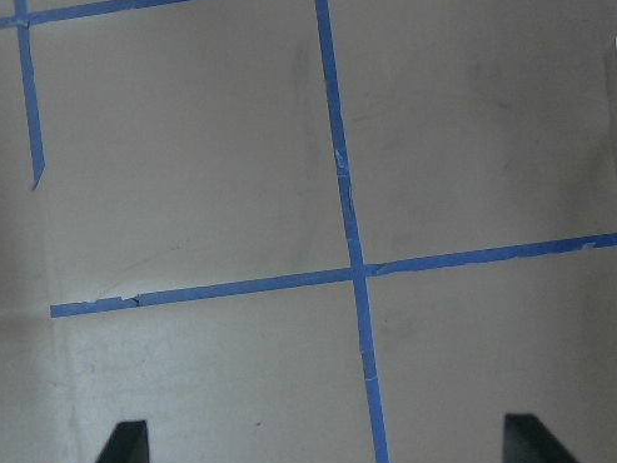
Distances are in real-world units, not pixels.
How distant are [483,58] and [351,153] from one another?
12.6 cm

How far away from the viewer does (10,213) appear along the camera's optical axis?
46.2 centimetres

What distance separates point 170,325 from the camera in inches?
18.21

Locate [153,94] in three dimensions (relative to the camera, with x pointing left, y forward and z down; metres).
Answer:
(0.124, 0.459, -0.110)

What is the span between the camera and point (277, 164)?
46.0 cm

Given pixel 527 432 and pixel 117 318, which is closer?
pixel 527 432

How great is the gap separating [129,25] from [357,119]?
19.8 centimetres

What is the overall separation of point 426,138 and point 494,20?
0.345ft

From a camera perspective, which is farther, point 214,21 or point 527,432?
point 214,21

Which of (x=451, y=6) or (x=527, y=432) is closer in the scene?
(x=527, y=432)

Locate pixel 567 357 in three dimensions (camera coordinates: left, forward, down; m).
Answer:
(-0.199, 0.461, 0.097)

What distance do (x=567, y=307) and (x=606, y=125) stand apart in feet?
0.469

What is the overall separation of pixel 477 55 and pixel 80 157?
324 millimetres

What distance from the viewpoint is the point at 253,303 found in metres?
0.462

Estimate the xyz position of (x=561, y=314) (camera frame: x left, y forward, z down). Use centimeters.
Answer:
(-19.5, 46.1, 6.4)

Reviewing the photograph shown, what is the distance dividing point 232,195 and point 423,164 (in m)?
0.152

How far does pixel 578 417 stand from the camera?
462 mm

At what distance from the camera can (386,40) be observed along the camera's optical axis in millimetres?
457

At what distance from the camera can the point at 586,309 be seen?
0.460 metres

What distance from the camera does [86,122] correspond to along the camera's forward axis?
1.509 feet

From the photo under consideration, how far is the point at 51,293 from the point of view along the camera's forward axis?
46.3 cm
